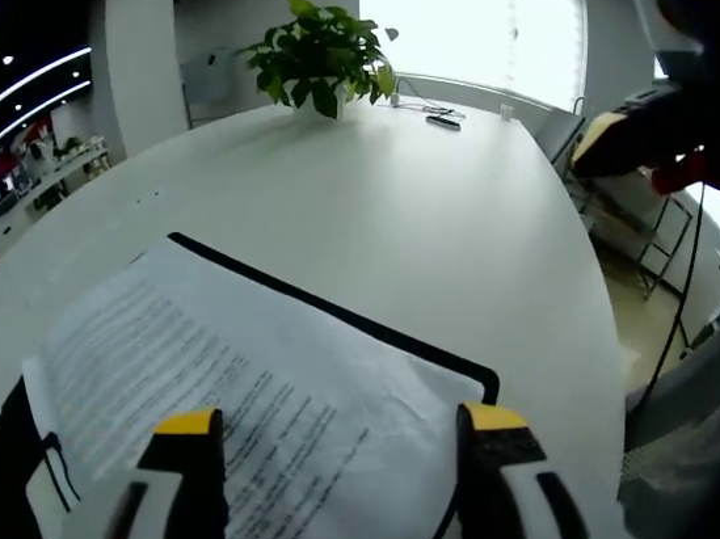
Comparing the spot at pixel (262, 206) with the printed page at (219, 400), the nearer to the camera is the printed page at (219, 400).
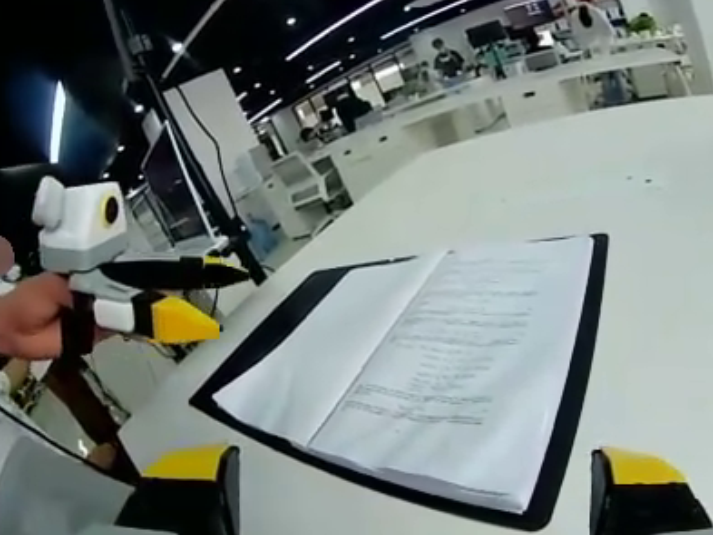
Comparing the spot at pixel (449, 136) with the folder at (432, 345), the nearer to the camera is the folder at (432, 345).
